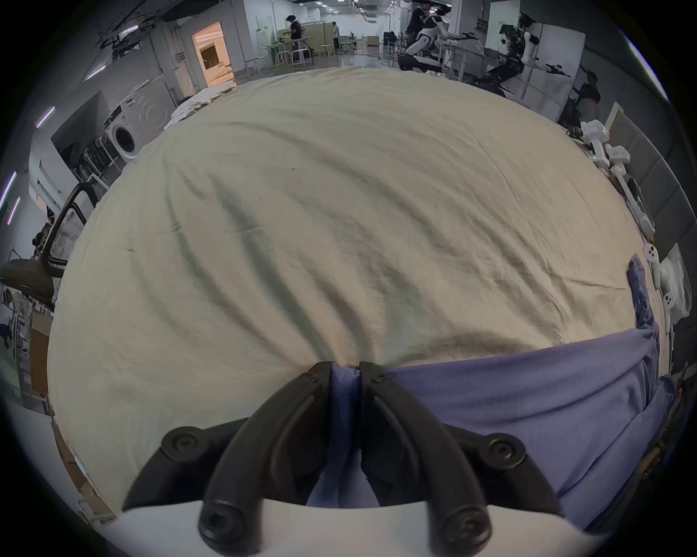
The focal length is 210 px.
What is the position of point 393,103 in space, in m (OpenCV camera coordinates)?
(0.069, -0.267, 0.235)

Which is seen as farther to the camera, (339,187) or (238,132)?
(238,132)

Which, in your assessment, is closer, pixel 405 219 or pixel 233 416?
pixel 233 416

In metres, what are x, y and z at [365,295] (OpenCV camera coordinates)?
(0.009, 0.009, 0.108)

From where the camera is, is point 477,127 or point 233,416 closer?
point 233,416

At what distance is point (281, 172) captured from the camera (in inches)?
6.21

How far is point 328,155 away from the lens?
0.166 metres

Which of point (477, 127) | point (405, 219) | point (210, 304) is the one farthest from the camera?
point (477, 127)

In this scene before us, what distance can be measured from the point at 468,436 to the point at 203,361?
0.135m

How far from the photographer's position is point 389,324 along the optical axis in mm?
103

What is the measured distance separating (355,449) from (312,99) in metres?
0.429

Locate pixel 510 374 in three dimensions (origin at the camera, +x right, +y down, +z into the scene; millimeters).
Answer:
(95, 56, 87)

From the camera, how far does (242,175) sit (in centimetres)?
16.1

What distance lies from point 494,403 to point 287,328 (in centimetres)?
12.5

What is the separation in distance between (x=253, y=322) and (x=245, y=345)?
0.014 metres

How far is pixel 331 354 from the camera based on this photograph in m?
0.096

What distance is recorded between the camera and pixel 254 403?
8.5cm

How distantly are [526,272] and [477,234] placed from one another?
0.047m

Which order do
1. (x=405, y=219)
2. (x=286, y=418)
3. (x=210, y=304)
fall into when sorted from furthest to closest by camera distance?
(x=405, y=219), (x=210, y=304), (x=286, y=418)

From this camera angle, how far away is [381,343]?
0.328ft

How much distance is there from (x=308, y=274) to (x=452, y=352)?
0.092 metres

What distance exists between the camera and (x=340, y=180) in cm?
14.8

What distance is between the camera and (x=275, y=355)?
3.80 inches
